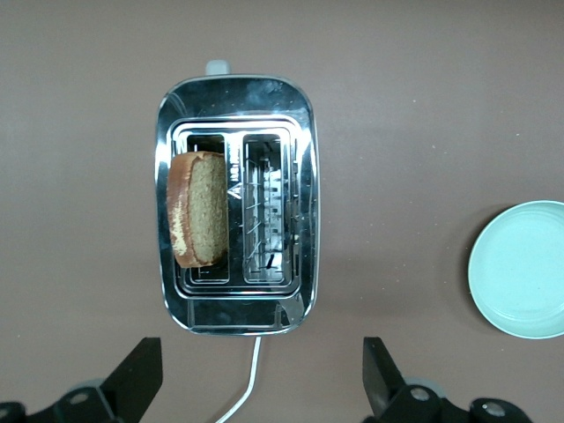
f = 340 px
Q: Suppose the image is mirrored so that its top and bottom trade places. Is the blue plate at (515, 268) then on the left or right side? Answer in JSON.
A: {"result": "right"}
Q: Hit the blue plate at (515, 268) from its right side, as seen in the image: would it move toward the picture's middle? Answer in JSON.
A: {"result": "yes"}
